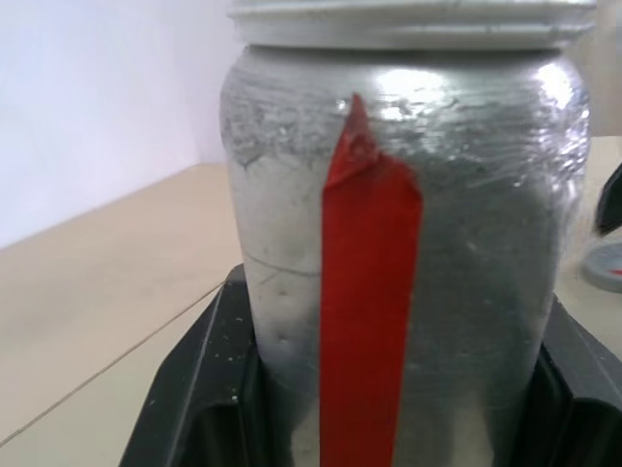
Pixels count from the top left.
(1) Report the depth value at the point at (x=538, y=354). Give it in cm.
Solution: 6.3
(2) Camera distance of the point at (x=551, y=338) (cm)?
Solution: 6.5
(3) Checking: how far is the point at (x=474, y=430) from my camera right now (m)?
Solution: 0.062
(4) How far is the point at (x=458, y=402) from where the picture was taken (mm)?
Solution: 59
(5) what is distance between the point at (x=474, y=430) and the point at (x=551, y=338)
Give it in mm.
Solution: 17
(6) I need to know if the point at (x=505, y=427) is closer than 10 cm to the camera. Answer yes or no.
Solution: Yes.
